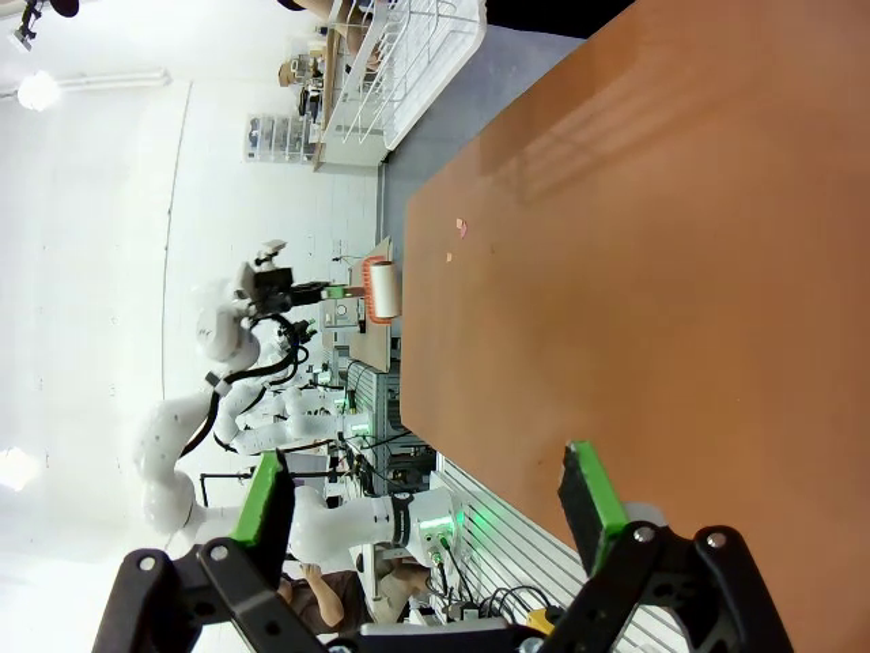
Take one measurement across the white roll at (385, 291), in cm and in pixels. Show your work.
Physical span ~ 10.7 cm
Opposite edges: (382, 261), (388, 317)
Apparent span = sqrt((388 - 382)**2 + (317 - 261)**2) = 56 px
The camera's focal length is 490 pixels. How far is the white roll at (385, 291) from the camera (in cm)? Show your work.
Distance from the camera = focal length * physical span / apparent span = 490 * 10.7 / 56 = 93.6 cm
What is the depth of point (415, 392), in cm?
131.9
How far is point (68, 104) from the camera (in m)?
2.658
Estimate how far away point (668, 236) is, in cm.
41.9
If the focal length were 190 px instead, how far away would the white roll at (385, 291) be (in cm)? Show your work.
Distance from the camera = focal length * physical span / apparent span = 190 * 10.7 / 56 = 36.3 cm
